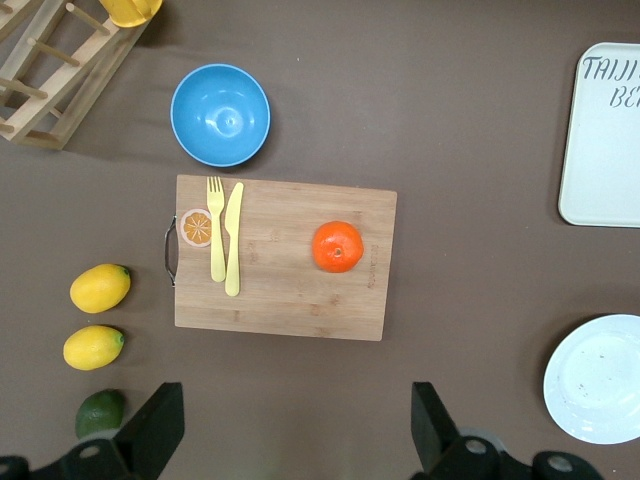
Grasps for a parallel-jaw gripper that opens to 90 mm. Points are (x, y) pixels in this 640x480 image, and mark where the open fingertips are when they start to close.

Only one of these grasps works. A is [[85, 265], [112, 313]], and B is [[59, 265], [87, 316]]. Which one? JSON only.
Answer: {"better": "A", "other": "slips"}

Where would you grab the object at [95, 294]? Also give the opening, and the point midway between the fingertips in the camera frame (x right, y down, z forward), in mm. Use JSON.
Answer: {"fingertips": [[90, 262], [118, 310]], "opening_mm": 84, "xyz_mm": [-331, 65, 584]}

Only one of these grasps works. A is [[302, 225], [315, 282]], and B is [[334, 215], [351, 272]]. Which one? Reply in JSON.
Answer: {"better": "B", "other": "slips"}

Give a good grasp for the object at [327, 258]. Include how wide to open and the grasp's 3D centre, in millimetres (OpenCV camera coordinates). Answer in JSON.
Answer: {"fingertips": [[307, 255], [366, 236]], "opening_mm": 90, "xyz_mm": [20, 2, 565]}

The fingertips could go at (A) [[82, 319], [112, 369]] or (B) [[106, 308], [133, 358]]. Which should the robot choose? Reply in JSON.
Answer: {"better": "A", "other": "slips"}

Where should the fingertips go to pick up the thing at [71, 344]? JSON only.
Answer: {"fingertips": [[90, 320], [106, 368]]}

